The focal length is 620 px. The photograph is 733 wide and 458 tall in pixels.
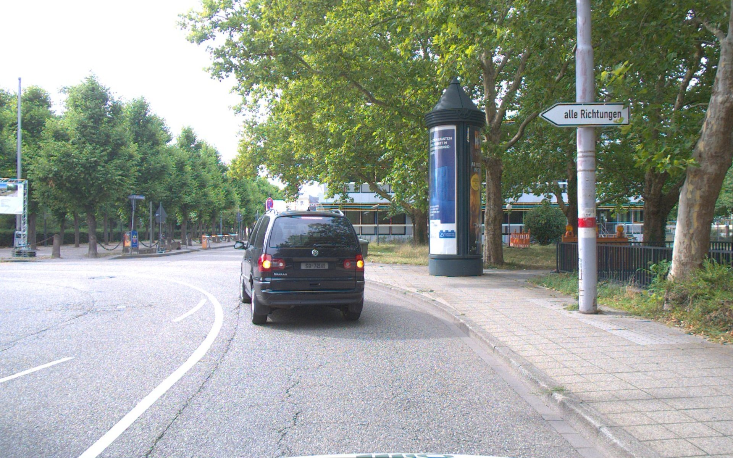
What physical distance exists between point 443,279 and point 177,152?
3849cm

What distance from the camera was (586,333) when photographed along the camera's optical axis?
7.94m

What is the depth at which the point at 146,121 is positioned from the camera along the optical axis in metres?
42.6

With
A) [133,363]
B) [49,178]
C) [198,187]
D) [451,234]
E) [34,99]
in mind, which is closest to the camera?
[133,363]

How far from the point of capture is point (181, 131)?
56.2 meters

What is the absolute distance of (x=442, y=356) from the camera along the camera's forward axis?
733 cm

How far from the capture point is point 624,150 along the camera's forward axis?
3461 centimetres

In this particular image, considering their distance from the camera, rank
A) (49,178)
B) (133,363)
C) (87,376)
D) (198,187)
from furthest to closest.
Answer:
1. (198,187)
2. (49,178)
3. (133,363)
4. (87,376)

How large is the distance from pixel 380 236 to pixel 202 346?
47843 millimetres

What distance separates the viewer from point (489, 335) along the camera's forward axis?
8153 millimetres

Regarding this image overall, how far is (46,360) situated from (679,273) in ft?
28.4

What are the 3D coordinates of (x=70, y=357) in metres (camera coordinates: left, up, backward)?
(3.51, -1.46, -7.17)

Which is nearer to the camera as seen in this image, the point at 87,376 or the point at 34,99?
the point at 87,376

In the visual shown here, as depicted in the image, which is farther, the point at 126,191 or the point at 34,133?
the point at 34,133

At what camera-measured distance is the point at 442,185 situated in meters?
17.1

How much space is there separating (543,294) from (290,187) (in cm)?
3333

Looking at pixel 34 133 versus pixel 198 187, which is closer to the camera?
pixel 34 133

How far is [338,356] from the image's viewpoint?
7.30 meters

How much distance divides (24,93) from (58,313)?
123ft

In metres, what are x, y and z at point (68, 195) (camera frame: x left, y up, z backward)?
(16.52, 1.54, -33.53)

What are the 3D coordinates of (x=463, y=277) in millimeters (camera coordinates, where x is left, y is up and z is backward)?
(-2412, -1320, -16317)

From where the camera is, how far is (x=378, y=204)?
49.1m

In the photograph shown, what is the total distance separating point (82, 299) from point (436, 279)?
8.37m
